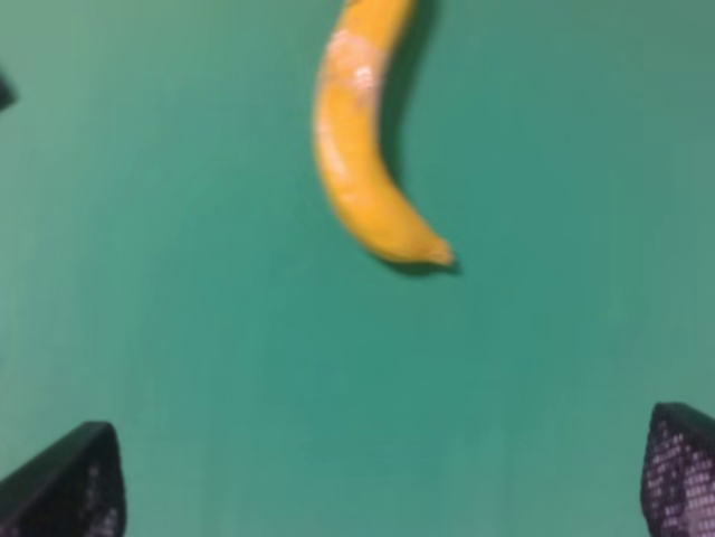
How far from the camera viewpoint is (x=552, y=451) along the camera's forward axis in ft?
1.10

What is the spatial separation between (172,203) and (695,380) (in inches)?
11.21

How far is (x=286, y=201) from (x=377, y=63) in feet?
0.28

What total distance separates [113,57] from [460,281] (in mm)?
232

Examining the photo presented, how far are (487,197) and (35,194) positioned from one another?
242 mm

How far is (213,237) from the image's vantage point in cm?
36.1

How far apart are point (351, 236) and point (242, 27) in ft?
0.46

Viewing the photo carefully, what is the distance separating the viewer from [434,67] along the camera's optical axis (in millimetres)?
391

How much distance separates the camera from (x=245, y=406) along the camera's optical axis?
33.8cm

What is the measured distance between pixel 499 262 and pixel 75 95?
251 millimetres

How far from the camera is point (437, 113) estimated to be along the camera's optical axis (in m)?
0.38

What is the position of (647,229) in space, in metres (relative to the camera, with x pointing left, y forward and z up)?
(-0.153, 0.367, 0.021)

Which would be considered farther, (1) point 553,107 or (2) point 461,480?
(1) point 553,107

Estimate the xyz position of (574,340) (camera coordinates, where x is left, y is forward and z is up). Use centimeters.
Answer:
(-11.0, 35.0, -3.6)

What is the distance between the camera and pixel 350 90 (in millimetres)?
350

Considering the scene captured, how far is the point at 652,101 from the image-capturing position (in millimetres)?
387

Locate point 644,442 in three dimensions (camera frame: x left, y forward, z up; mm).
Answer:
(-139, 337, -85)

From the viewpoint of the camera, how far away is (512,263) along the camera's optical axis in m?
0.36

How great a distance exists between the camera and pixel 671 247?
364 mm
